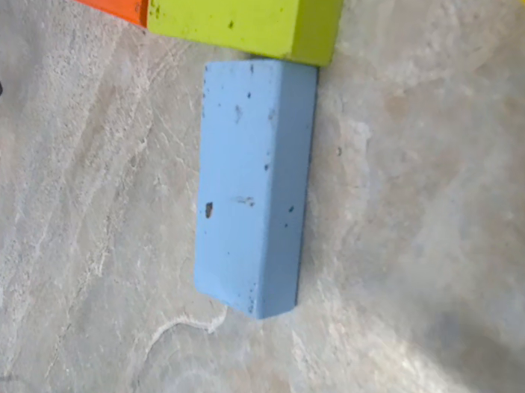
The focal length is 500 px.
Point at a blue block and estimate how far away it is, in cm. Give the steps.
Location: (259, 95)
Edges: (241, 310), (262, 60)
Apparent size = √((262 - 241)² + (310 - 60)²) = 251 px
Real size ≈ 6.0 cm
Distance from the camera = focal length · real size / apparent size = 500 · 6.0 / 251 = 12.0 cm
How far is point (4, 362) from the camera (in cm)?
33.9
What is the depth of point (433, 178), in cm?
10.8
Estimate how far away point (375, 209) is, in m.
0.119
